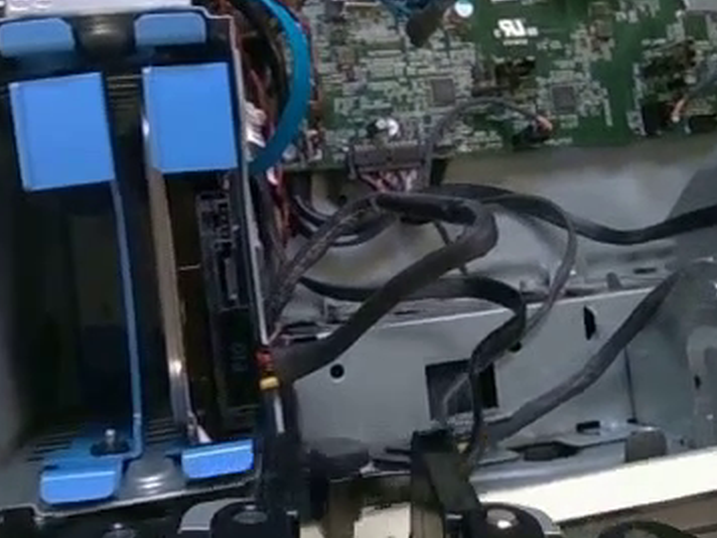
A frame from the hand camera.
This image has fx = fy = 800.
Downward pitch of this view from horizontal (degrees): 75°
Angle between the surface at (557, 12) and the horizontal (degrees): 3°
